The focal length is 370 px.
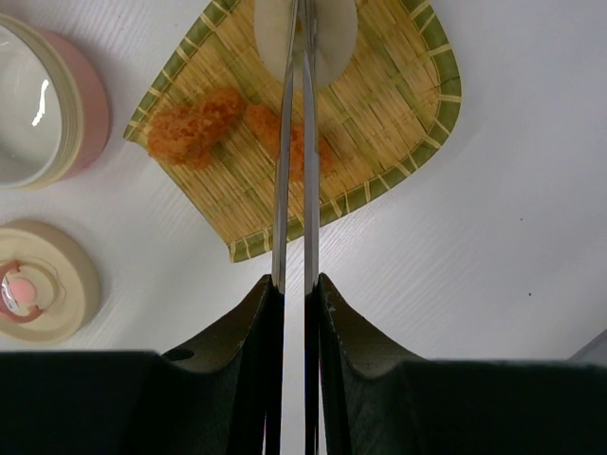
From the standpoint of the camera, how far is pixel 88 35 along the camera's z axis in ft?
0.89

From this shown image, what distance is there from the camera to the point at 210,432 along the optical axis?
0.05m

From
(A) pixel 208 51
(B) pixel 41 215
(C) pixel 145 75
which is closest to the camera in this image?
(A) pixel 208 51

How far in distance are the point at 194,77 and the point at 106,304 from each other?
225mm

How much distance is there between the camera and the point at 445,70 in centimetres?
23.9

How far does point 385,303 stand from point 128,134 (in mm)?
246

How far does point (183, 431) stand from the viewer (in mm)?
40

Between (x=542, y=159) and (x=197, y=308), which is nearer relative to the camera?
(x=542, y=159)

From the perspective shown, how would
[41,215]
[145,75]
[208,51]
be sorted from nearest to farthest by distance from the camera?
1. [208,51]
2. [145,75]
3. [41,215]

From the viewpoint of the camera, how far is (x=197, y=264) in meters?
0.33

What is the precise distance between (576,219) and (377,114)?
0.18 m

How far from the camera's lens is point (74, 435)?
3.0 cm

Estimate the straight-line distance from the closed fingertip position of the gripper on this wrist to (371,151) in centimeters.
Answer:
15.4

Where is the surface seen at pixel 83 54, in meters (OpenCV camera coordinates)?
(-0.165, -0.133, 0.277)

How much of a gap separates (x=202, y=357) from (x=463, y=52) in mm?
276

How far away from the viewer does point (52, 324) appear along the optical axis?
339mm

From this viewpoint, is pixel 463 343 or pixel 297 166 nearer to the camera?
pixel 297 166

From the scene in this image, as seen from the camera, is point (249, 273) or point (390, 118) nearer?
point (390, 118)

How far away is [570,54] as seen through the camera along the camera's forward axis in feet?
0.84

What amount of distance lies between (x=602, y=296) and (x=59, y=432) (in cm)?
39.4

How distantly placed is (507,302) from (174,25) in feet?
1.14

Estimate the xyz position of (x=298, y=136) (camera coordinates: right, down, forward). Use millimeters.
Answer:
(-3, -65, 257)

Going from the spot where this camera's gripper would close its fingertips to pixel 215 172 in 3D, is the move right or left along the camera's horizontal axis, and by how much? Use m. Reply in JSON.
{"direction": "left", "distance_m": 0.062}

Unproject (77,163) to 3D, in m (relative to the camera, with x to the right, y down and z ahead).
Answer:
(-0.165, -0.049, 0.268)

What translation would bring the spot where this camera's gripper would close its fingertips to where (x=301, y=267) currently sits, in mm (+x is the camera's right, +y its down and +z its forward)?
(2, 12, 170)

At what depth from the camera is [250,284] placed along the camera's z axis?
32.8cm

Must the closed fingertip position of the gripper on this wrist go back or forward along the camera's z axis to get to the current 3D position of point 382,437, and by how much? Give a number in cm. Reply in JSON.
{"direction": "back", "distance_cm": 10.5}
